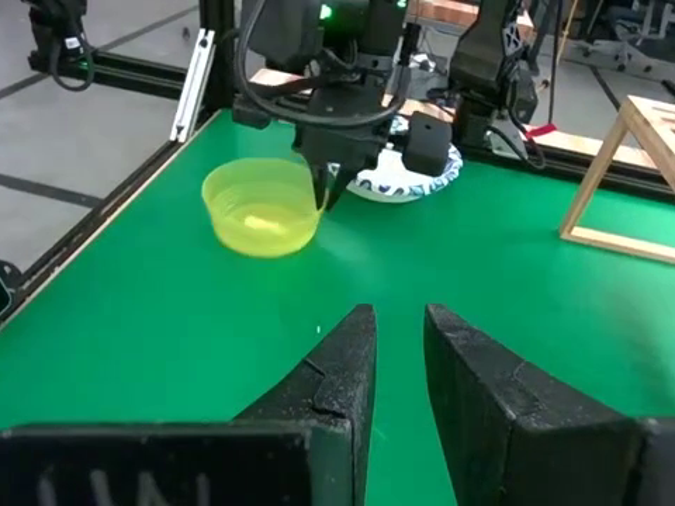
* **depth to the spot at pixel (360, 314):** 99 mm
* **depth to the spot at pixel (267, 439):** 34 mm
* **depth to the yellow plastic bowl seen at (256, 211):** 490 mm
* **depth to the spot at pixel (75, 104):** 2678 mm
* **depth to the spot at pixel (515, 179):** 620 mm
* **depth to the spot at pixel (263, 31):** 297 mm
